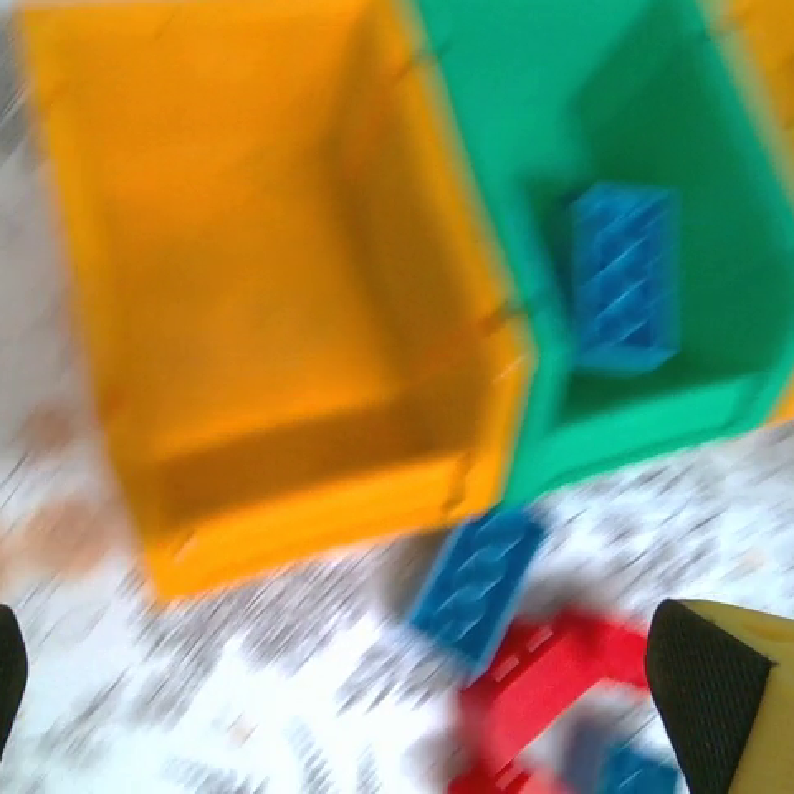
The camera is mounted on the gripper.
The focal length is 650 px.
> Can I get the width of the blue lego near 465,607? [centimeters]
3.3cm
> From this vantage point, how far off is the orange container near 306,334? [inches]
10.2in
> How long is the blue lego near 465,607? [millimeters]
55mm
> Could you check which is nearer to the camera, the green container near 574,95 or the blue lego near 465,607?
The blue lego
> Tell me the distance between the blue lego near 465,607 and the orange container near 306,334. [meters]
0.119m
